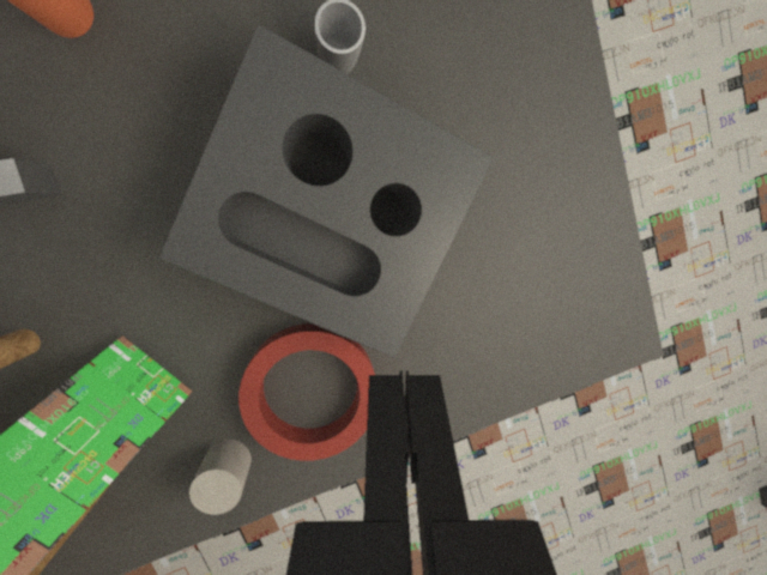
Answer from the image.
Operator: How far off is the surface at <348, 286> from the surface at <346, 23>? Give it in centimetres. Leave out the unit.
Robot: 17.5
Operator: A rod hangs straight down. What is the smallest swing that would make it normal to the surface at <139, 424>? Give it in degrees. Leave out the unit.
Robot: 51
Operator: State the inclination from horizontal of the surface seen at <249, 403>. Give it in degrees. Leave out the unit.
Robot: 0
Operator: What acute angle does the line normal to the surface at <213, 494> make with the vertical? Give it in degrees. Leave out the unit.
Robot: 0
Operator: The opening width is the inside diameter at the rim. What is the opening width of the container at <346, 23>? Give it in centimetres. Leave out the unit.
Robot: 2.6
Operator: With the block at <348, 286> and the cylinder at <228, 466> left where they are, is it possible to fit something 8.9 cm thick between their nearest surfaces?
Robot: Yep.
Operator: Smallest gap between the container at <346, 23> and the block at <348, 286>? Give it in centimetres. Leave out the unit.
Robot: 1.1
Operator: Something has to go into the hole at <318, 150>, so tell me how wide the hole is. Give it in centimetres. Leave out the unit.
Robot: 4.2
